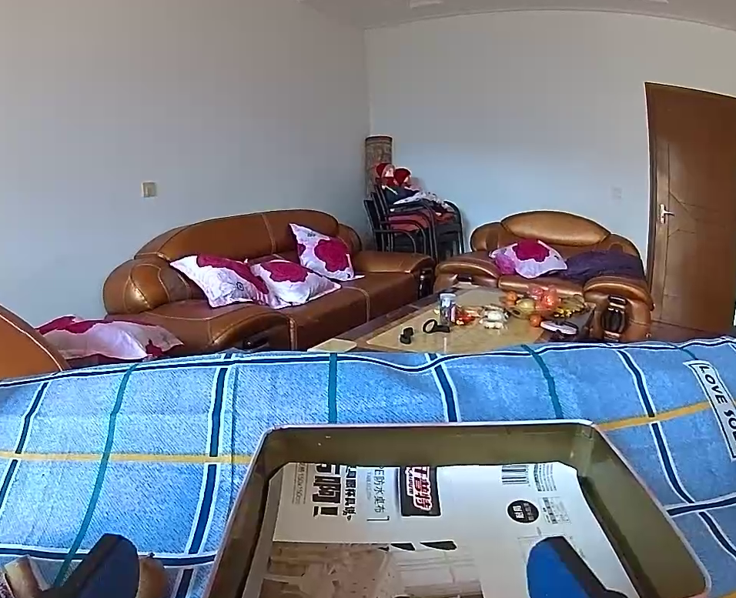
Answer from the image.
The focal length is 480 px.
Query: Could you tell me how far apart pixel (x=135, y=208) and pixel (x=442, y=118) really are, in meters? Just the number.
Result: 2.94
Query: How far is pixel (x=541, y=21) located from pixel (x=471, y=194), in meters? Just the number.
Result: 1.89
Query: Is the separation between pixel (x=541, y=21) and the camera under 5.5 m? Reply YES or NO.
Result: YES
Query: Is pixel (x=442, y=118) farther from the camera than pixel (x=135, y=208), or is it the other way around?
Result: pixel (x=442, y=118)
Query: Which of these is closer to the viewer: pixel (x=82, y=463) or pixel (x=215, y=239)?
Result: pixel (x=82, y=463)
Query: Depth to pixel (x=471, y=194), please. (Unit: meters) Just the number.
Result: 4.25
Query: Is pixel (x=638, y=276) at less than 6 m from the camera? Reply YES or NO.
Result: YES
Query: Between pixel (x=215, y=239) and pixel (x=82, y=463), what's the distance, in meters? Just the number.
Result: 2.55
